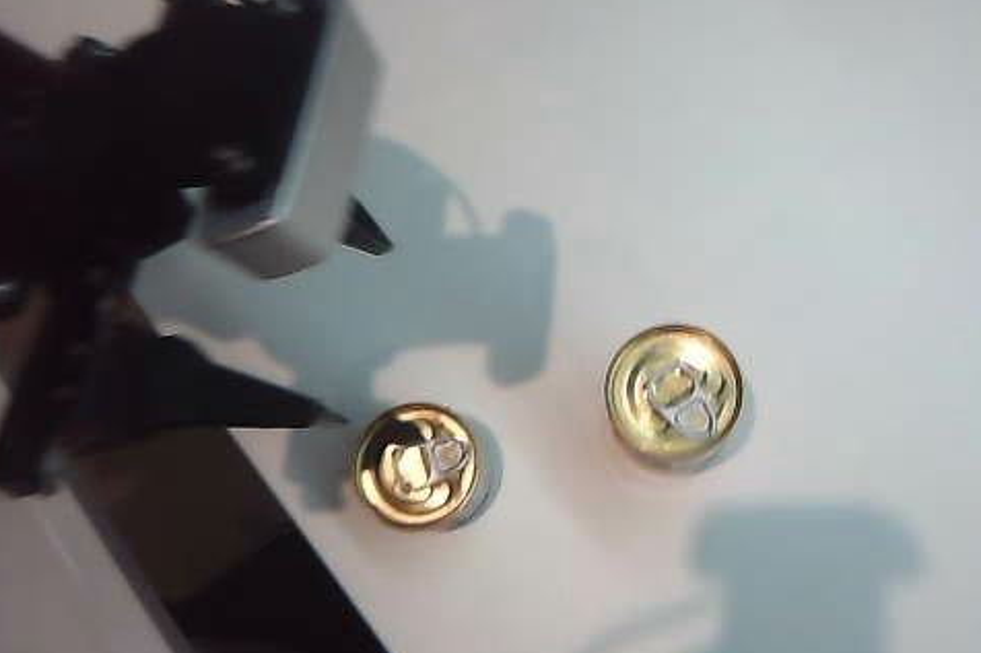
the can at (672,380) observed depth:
36 centimeters
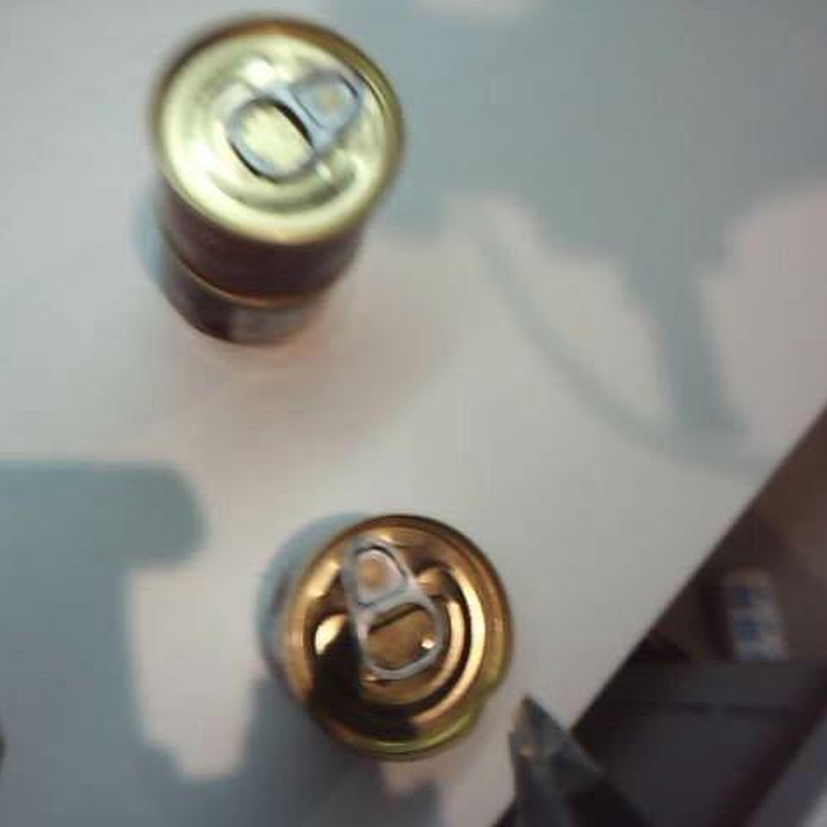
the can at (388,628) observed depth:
18 centimeters
